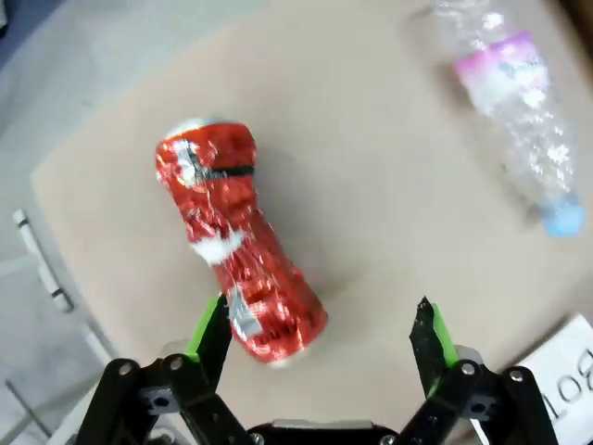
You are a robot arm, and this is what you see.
Input: How far away does pixel (303,236) sit from the point where this was shot? (in inches)
Output: That's 8.3 in.
Input: dist the red can located at (236,249) to pixel (303,236)? (in inches)
Output: It's about 2.3 in.
Input: the depth at the red can located at (236,249)? (in inches)
Output: Close to 6.5 in.
Input: Range to pixel (151,313)? (in inches)
Output: 8.8 in from the camera.
Input: If I'm looking through this camera, how far away is pixel (252,22)? (in inches)
Output: Close to 7.5 in.
